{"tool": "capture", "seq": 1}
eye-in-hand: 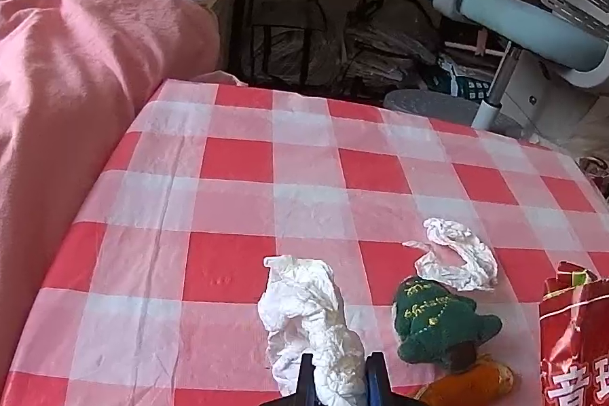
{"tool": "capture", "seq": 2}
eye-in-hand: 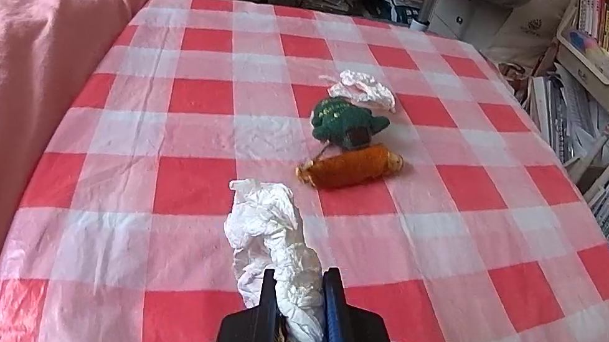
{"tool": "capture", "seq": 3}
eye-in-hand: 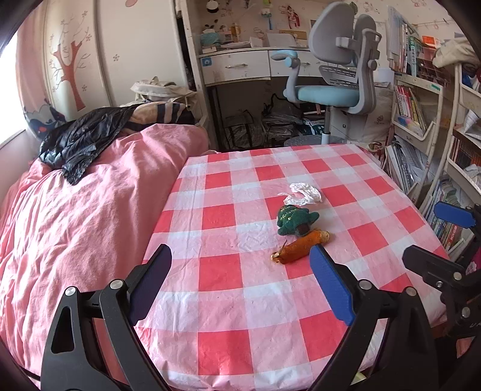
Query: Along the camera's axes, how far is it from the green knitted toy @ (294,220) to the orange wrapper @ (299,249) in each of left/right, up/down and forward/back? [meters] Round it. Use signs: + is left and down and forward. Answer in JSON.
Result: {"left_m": 0.00, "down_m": 0.03, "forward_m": -0.02}
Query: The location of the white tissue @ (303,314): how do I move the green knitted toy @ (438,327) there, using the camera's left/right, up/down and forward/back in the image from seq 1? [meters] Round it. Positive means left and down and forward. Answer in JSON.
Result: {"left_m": 0.06, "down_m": -0.02, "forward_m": -0.08}
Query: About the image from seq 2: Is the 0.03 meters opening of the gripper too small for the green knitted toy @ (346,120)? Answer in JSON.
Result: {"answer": true}
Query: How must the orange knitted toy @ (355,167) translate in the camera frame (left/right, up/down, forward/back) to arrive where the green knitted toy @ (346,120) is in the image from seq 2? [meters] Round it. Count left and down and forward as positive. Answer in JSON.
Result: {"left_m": 0.00, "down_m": -0.04, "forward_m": 0.01}
